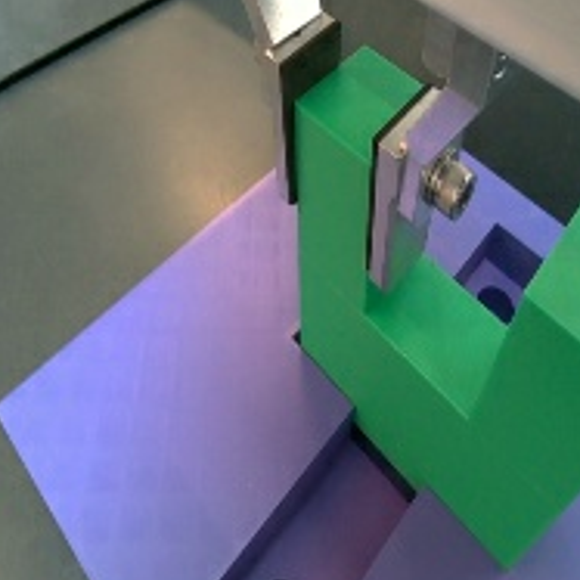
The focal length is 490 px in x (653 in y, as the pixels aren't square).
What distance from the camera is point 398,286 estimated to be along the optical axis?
0.159 m

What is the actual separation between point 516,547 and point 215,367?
120 mm

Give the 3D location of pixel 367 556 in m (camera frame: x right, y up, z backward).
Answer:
(0.030, -0.077, -0.181)

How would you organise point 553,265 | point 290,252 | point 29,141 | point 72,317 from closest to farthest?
point 553,265
point 290,252
point 72,317
point 29,141

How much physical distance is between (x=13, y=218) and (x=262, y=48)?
244 mm

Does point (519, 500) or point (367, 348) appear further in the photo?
point (367, 348)

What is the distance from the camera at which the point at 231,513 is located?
0.169 m

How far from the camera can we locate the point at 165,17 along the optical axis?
16.59 inches

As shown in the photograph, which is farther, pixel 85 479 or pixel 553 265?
pixel 85 479

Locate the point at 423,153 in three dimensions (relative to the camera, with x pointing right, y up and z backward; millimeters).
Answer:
(30, 23, -108)

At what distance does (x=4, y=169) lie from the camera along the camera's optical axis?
0.333 metres

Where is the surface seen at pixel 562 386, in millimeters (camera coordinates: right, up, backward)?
(61, -16, -103)

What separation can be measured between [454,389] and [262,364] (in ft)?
0.273

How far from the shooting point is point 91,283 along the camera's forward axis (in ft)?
0.941

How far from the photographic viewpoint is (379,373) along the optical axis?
0.162 metres

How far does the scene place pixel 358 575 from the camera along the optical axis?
17.7 cm

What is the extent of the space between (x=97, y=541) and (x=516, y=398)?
0.138 meters

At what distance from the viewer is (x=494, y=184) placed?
0.249 m

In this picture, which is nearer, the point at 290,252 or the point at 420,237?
the point at 420,237

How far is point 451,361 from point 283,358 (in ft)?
0.247

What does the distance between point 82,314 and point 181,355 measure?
0.105 meters

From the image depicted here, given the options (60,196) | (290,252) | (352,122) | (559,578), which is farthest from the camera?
(60,196)

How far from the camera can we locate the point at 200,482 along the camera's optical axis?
175 mm
